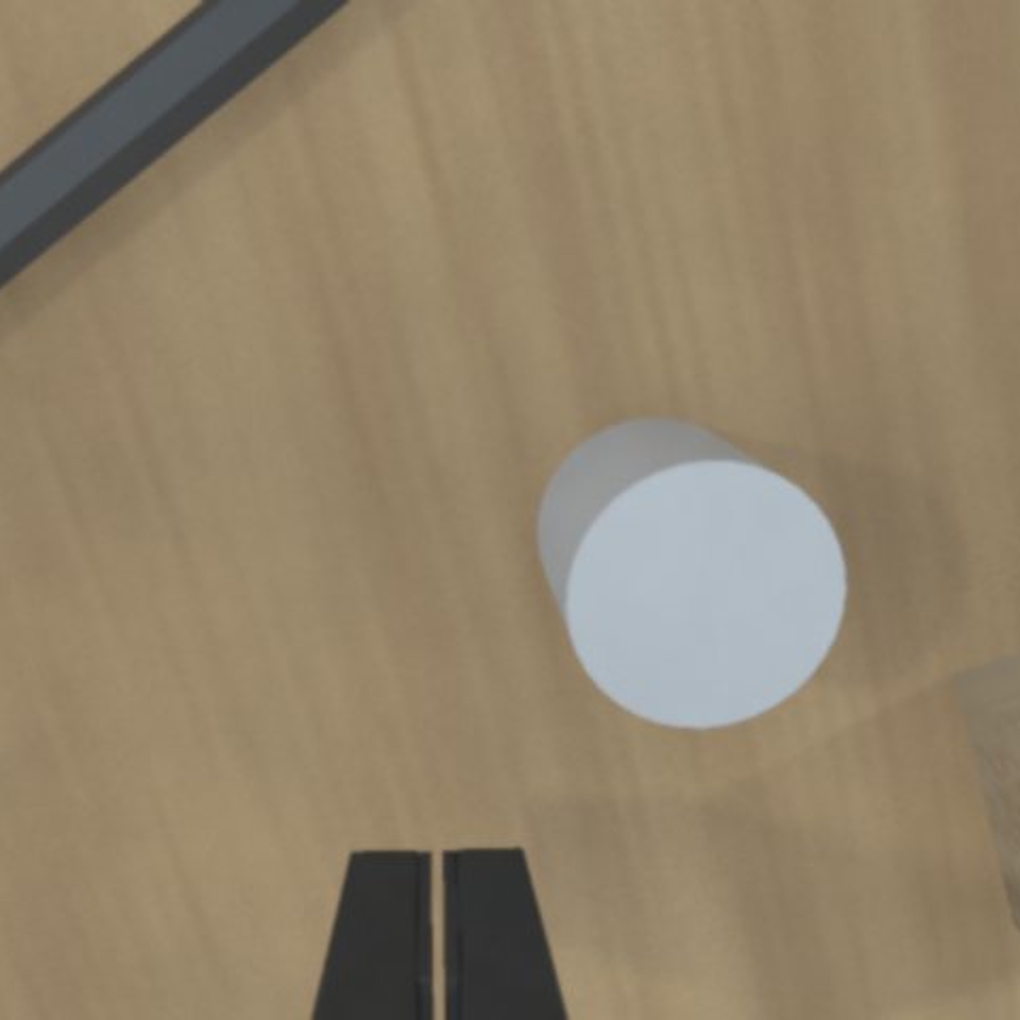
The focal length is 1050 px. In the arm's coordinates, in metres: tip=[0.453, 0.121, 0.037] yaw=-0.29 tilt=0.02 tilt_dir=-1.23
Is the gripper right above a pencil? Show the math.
Pencil: at (32, 207)
Where the gripper would land: (434, 817)
Gap right in the image ≈ -0.038 m
Gap up in the image ≈ 0.072 m
Image right, in the arm's axes = (cos(yaw), sin(yaw)) = (cos(-0.29), sin(-0.29)) = (0.958, -0.286)
Image up, in the arm's axes = (-sin(yaw), cos(yaw)) = (0.286, 0.958)
Move = gap right × image right + gap up × image up = -0.038 × (0.958, -0.286) + 0.072 × (0.286, 0.958) = (-0.016, 0.080) m
Goal = tip + move = (0.453, 0.121) + (-0.016, 0.080) = (0.437, 0.201) m
Length of the move = √((-0.016)² + 0.080²) = 0.082 m
Lined up (within 0.02 m)? 0.082 ≥ 0.02, so no
